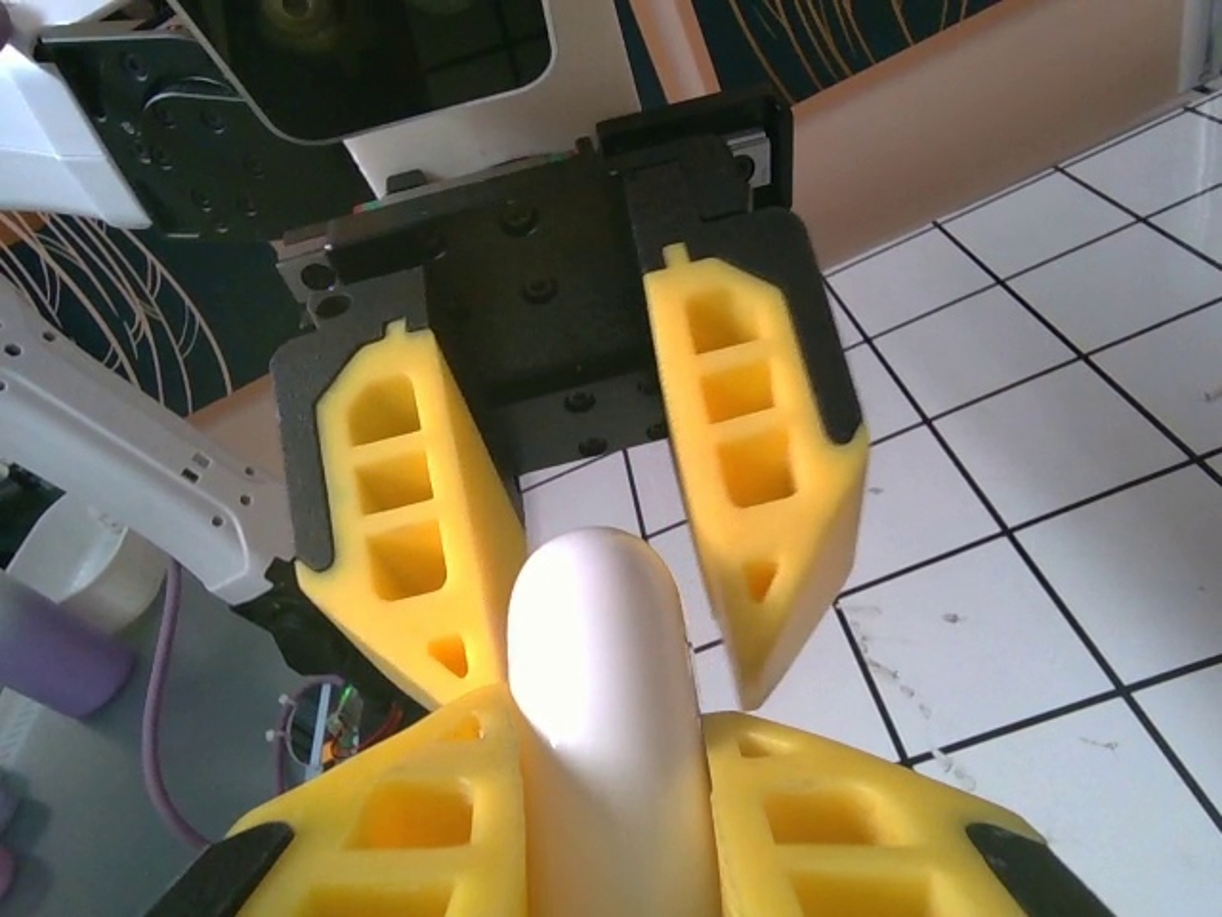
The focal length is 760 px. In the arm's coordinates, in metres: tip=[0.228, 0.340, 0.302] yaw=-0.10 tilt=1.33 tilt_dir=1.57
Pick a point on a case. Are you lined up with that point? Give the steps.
Case: at (589, 650)
Where the gripper would land if lowered straight down: (627, 744)
Offset right in the image ≈ 0.003 m
Offset up in the image ≈ 0.000 m
Image right, in the arm's axes = (cos(yaw), sin(yaw)) = (cos(-0.10), sin(-0.10)) = (0.995, -0.100)
Image up, in the arm's axes = (-sin(yaw), cos(yaw)) = (0.100, 0.995)
Move = offset right · image right + offset up · image up = 0.003 · (0.995, -0.100) + 0.000 · (0.100, 0.995) = (0.003, 0.000) m
New position = tip + move = (0.228, 0.340) + (0.003, 0.000) = (0.231, 0.340) m
Distance to move = √(0.003² + 0.000²) = 0.003 m
Lined up (within 0.02 m)? 0.003 < 0.02, so yes
